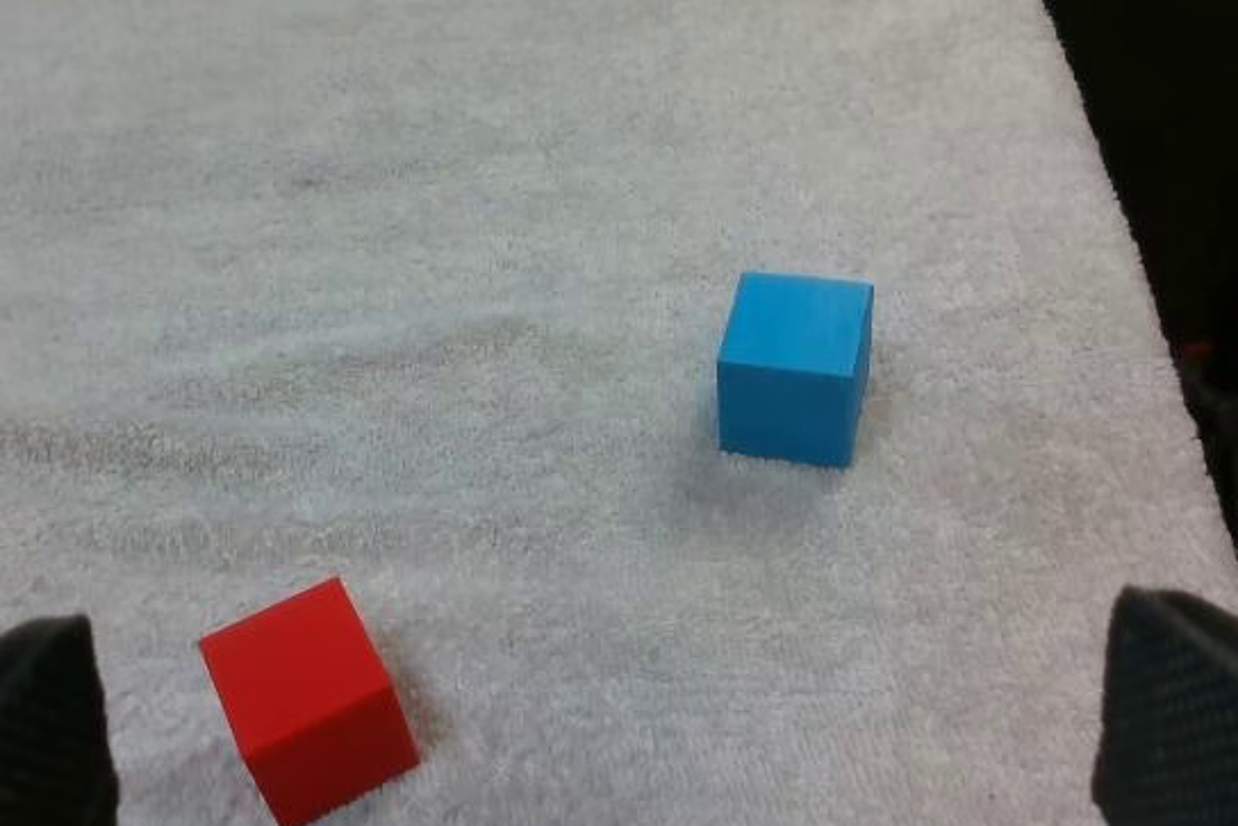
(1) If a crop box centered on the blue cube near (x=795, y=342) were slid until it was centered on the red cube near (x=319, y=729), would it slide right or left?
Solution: left
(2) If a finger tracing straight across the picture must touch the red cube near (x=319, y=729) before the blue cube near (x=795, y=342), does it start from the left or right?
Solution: left
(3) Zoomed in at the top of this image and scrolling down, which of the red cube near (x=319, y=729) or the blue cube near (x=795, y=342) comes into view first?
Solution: the blue cube
